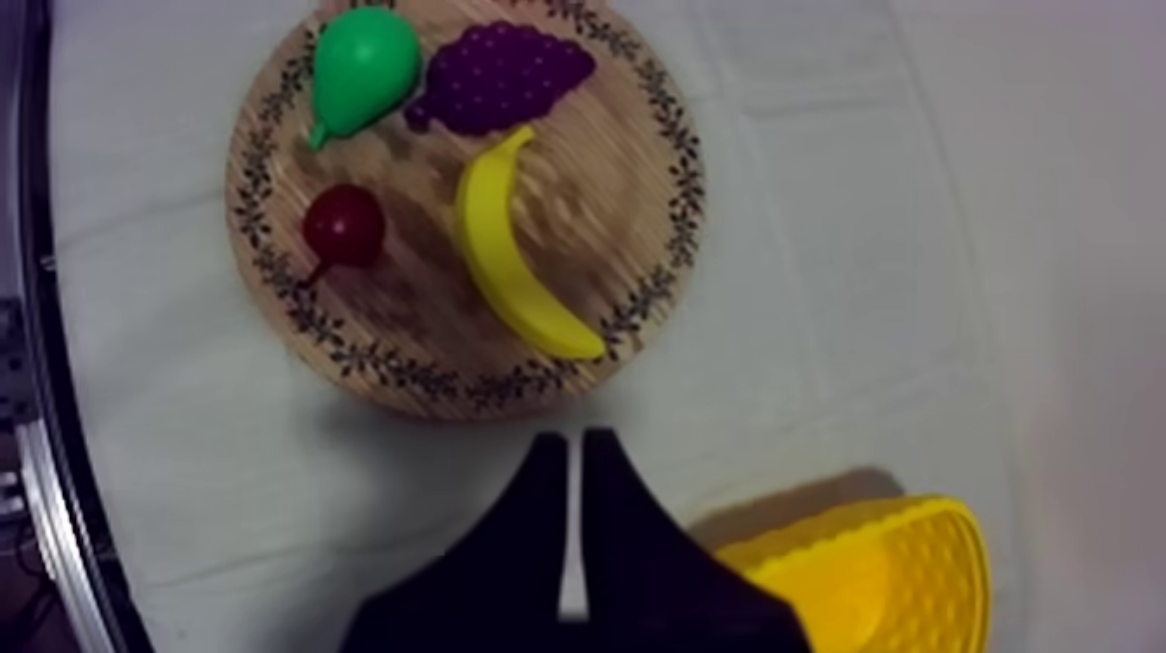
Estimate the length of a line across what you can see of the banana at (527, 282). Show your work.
Actual span ≈ 12.5 cm
Edges: (484, 152), (551, 354)
Apparent span = √((551 - 484)² + (354 - 152)²) = 213 px
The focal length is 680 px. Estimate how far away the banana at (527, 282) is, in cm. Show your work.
Distance = focal length × actual span / apparent span = 680 × 12.5 / 213 = 39.9 cm
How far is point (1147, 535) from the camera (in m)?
0.399
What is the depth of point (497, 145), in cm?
39.9
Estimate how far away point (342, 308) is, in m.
0.373
